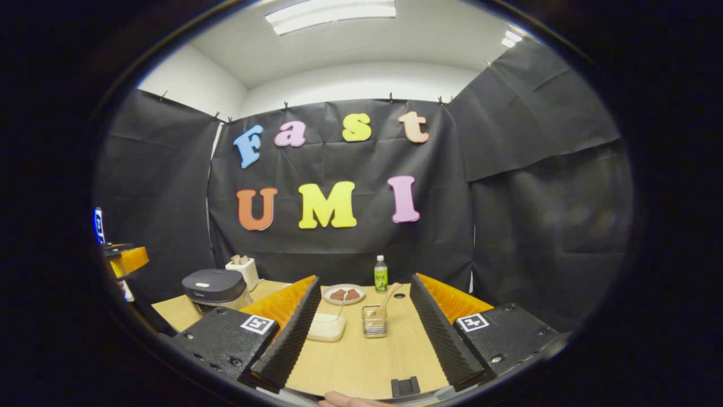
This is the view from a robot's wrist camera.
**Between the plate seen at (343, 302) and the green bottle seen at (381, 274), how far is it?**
22.9 cm

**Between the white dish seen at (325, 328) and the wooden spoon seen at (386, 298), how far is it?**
21.8 cm

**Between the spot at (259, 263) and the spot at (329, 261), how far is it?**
47.9 cm

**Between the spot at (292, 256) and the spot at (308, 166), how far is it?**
65.5 cm

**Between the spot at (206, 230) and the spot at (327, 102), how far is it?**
138.5 cm

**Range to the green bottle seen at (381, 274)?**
79.1 cm

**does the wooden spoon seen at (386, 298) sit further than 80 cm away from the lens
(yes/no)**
No

